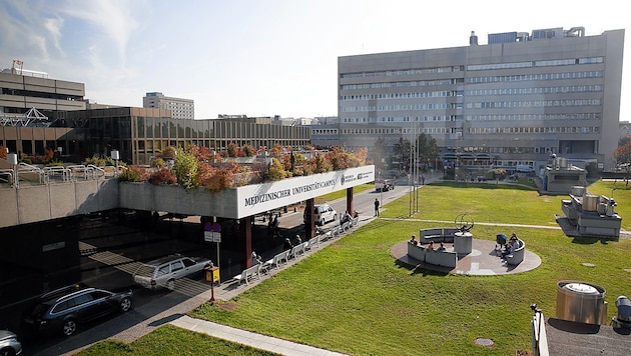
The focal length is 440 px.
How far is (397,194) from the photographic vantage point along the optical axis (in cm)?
5300

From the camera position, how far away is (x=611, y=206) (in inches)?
1153

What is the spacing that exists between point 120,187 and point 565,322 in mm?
18543

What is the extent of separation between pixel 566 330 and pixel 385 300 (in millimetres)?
6965

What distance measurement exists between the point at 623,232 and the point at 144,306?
101 feet

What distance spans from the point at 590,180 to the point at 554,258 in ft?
184

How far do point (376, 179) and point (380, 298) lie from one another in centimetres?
5406

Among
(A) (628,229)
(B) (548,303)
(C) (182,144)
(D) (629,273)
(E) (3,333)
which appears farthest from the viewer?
(C) (182,144)

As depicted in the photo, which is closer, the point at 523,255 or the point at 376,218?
the point at 523,255

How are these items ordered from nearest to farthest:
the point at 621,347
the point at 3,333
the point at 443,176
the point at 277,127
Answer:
the point at 621,347, the point at 3,333, the point at 277,127, the point at 443,176

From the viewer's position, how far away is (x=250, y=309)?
53.8 feet

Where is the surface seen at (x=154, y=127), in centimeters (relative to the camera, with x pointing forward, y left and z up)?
(3675, 1352, 425)

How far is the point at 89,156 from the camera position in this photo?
1422 inches

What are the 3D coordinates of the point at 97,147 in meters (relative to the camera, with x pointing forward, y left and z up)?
(36.72, 18.30, 2.57)

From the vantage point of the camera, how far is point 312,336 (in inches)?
557

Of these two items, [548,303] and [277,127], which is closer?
[548,303]

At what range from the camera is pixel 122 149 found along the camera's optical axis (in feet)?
115

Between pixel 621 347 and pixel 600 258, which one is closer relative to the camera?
pixel 621 347

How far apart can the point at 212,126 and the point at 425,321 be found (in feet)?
110

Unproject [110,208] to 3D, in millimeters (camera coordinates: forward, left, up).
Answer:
(20453, 9586, -1430)

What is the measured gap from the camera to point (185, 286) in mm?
18984

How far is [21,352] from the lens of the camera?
12984 millimetres

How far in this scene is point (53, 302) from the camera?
14391 mm
